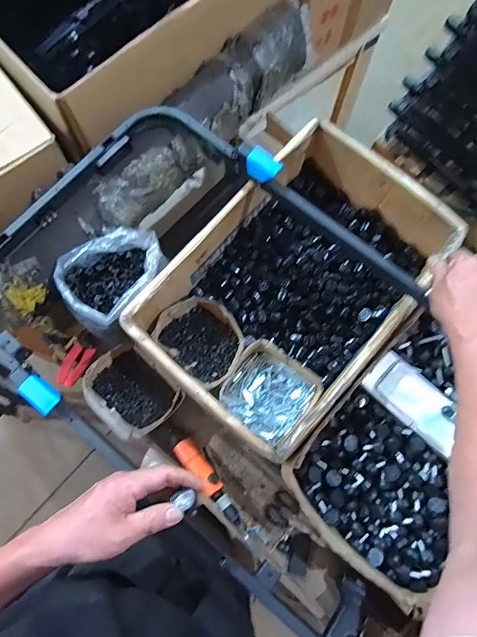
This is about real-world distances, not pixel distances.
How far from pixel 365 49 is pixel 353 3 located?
20.3 centimetres

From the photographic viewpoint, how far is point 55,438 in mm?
1480

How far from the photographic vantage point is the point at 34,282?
0.68 meters

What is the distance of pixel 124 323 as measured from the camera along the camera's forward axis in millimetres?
640

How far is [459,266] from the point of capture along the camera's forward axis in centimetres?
49.8

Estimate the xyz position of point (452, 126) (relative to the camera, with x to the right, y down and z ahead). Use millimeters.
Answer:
(866, -771, 1656)

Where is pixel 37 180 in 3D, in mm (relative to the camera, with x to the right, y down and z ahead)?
(-350, -238, 710)

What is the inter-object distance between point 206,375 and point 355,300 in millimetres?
325

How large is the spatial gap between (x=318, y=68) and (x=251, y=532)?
1110 millimetres

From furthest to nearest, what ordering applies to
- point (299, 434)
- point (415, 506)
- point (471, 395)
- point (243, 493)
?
1. point (243, 493)
2. point (415, 506)
3. point (299, 434)
4. point (471, 395)

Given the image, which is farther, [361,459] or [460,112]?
[460,112]

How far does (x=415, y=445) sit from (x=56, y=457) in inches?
51.14

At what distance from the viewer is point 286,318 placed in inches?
30.49

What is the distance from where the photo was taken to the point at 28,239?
2.182ft

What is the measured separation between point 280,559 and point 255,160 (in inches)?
28.22

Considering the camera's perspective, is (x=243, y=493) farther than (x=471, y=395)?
Yes

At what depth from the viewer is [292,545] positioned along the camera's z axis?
0.74 meters

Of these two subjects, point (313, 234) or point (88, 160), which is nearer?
point (88, 160)

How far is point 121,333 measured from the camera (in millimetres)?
747

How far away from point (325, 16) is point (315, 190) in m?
0.40

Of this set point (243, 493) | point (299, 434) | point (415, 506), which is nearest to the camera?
point (299, 434)

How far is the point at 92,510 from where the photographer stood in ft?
1.31

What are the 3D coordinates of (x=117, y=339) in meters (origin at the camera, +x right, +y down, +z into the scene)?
(-0.231, 0.042, 0.757)
